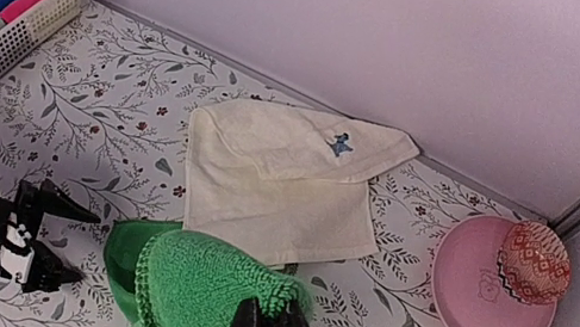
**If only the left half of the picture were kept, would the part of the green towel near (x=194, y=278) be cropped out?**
No

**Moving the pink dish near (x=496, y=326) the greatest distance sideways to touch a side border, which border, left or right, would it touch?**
Left

